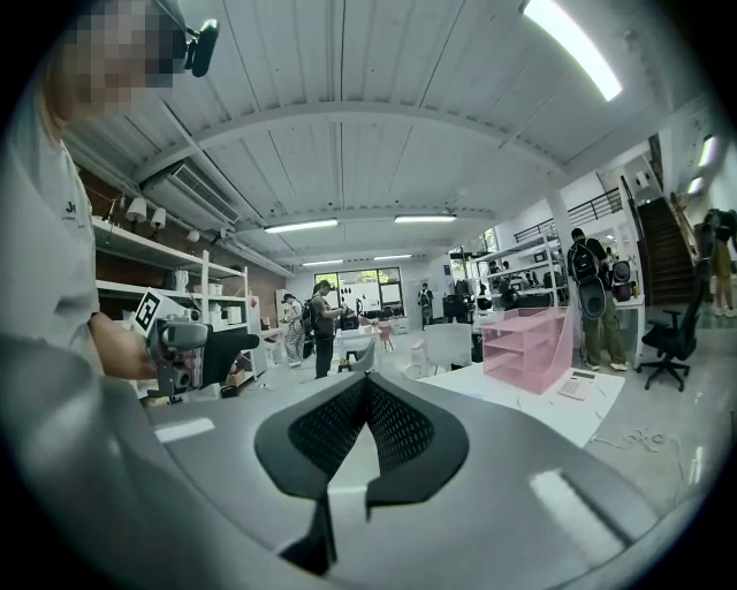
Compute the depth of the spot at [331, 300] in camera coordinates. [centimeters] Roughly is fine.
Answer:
about 501 centimeters
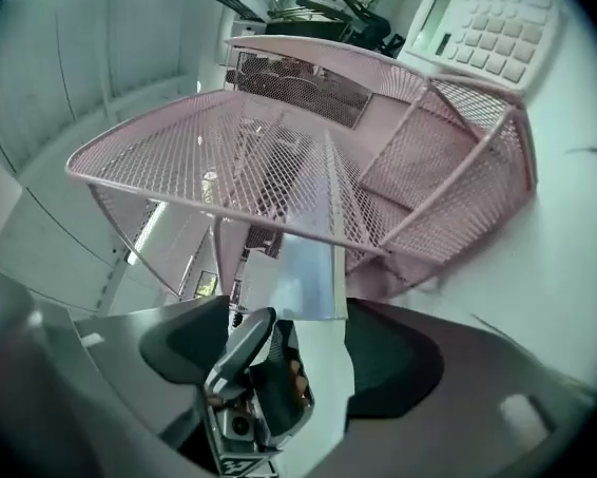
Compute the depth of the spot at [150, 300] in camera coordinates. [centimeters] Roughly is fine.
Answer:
about 262 centimeters
